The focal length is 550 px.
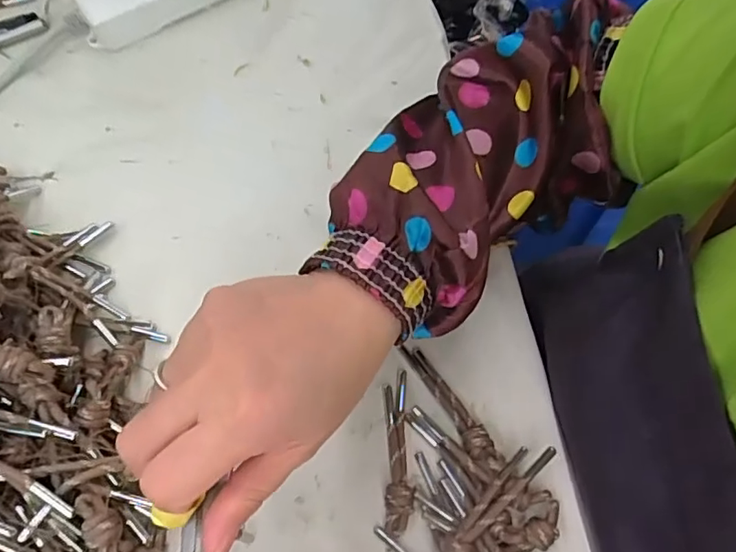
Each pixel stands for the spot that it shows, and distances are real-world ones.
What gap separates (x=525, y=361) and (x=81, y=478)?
0.253m

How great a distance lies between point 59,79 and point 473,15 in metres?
0.858

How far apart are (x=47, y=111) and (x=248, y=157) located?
0.569 ft

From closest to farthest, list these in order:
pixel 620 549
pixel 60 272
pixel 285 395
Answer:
pixel 285 395 → pixel 620 549 → pixel 60 272

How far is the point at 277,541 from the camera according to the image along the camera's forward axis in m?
0.309

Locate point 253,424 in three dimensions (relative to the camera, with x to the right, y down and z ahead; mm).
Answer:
(-41, 53, 198)

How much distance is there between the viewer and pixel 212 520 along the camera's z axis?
0.692ft

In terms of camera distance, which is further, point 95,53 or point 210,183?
point 95,53

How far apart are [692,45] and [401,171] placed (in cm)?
14.7

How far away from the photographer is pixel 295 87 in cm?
42.7

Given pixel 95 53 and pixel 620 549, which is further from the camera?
pixel 95 53

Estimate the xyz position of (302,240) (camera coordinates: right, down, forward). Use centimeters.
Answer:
(-4.5, -2.4, 38.0)

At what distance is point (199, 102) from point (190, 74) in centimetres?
2.8

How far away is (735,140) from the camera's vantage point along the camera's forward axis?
9.23 inches

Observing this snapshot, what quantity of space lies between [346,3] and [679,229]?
12.58 inches

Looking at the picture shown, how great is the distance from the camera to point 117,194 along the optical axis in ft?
1.323

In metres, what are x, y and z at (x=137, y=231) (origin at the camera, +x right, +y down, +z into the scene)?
(-0.161, -0.031, 0.392)

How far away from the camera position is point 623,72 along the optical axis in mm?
281

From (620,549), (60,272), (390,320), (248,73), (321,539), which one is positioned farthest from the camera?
(248,73)

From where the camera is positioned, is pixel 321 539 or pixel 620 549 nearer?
pixel 620 549

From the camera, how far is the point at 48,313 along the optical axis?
31.5cm

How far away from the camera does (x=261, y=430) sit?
0.199m

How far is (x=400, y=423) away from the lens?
0.324m
